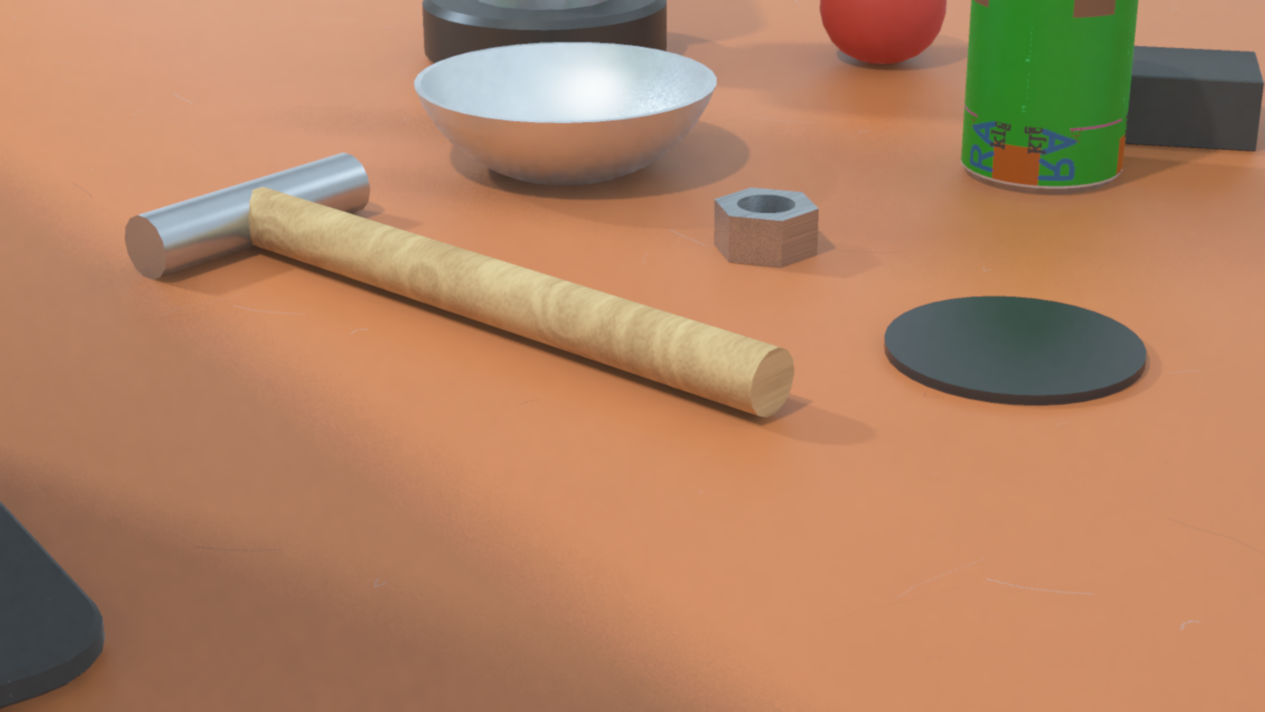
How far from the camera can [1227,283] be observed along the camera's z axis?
2.677 ft

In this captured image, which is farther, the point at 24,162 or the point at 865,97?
the point at 865,97

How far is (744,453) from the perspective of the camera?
67.2cm

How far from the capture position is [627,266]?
0.835m

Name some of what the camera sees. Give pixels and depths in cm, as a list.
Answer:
- nut [765,227]: 82.8 cm
- hammer [455,281]: 76.7 cm

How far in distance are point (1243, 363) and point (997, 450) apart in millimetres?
125

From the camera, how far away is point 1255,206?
0.904 metres

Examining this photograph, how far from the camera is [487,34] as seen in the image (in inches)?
42.65

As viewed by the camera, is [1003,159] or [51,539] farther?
[1003,159]

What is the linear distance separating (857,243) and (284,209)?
0.787 feet

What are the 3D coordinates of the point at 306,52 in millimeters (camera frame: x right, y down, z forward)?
(-185, -172, 1156)

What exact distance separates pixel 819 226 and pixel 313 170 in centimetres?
21.9

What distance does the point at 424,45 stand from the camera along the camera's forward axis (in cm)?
114.1

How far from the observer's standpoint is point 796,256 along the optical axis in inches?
32.98

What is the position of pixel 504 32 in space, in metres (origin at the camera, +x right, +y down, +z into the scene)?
(-0.068, -0.171, 1.079)

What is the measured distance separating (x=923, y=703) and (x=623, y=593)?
0.098 meters

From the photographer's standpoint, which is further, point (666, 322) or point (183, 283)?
point (183, 283)

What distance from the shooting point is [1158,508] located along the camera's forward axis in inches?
25.01
